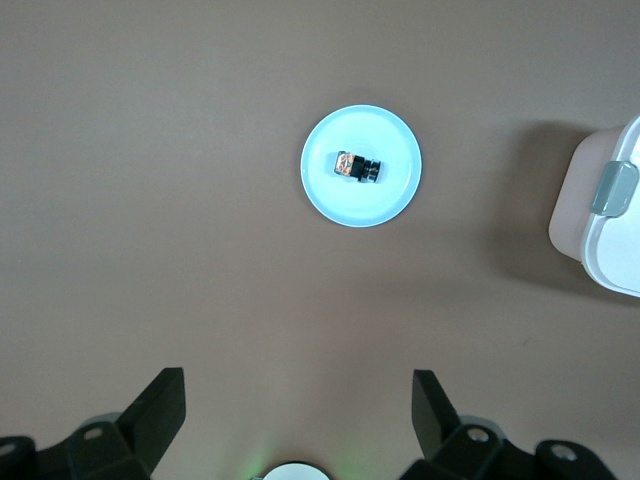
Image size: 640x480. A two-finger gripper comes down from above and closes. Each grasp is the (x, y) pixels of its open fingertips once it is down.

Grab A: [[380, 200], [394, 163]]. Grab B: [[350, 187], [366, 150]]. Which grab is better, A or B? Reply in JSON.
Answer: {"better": "B", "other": "misses"}

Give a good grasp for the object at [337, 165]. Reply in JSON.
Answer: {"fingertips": [[351, 187], [362, 150]]}

